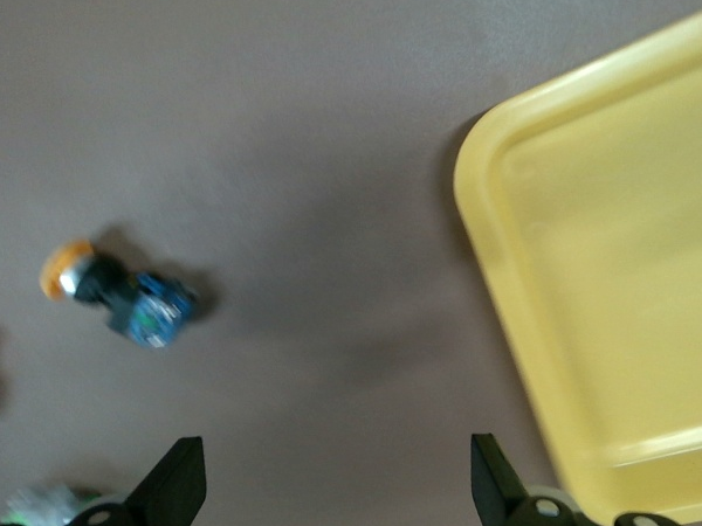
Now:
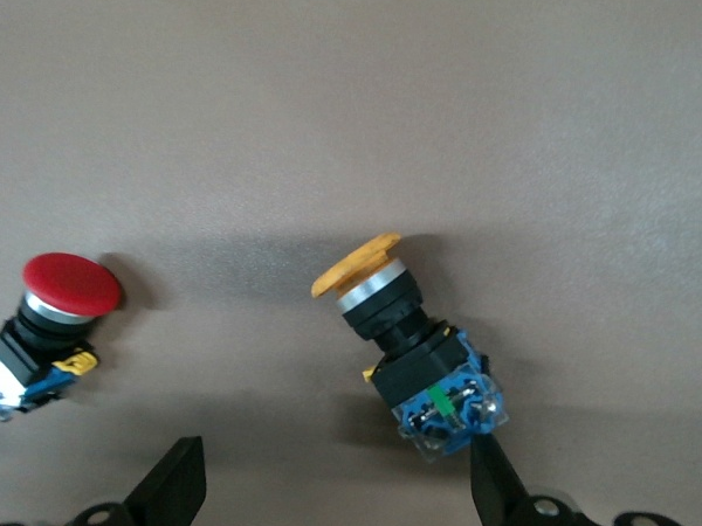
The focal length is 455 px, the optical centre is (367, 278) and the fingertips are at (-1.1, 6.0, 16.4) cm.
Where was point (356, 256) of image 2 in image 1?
[47, 267]
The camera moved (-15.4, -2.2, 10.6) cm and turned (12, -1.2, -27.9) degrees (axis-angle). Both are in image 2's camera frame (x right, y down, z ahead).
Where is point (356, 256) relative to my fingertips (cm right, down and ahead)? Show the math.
In image 1: (47, 267)
Lens distortion: small
With the camera's turn undone = (47, 267) rotated by (-12, 1.2, 27.9) degrees = (85, 216)
Parallax in x = 85 − 356 = -271 px
Pixels from centre = 85 − 367 = -282 px
Depth = (focal length × move right − pixels from centre × move ahead) ÷ parallax = (455 × (-15.4) − (-282) × 10.6) ÷ (-271) = (-7007 − (-2989.2)) ÷ (-271) = -4017.8 ÷ (-271) = 14.8 cm
Right of the camera = (x − centre x) × depth ÷ focal length = (356 − 367) × 14.8 ÷ 455 = -0.4 cm
Down from the camera = (y − centre y) × depth ÷ focal length = (256 − 278) × 14.8 ÷ 455 = -0.7 cm
From the fingertips = (right, down, depth) − fingertips = (-0.4, -0.7, 14.8) − (-1.1, 6.0, 16.4) = (0.7, -6.7, -1.6) cm
Is that point where the fingertips would close? no
